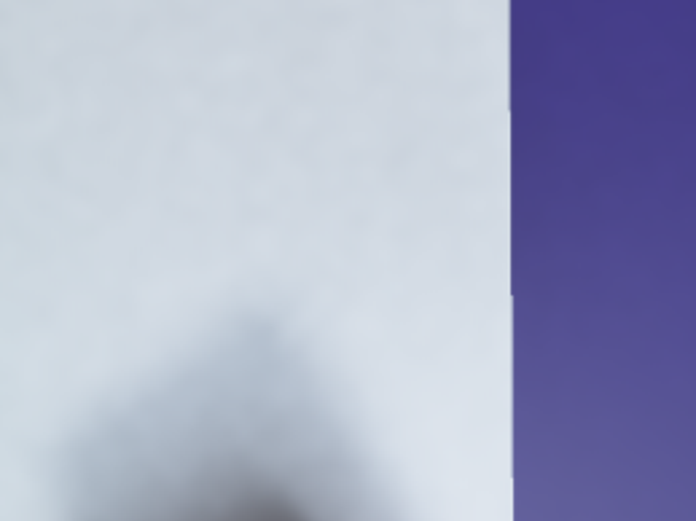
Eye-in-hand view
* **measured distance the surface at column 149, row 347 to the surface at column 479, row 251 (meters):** 0.051
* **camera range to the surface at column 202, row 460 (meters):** 0.203
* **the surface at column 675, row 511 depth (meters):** 0.210
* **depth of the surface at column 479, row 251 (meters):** 0.201
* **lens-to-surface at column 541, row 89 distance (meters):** 0.201
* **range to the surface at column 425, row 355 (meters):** 0.203
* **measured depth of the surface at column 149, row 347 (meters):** 0.201
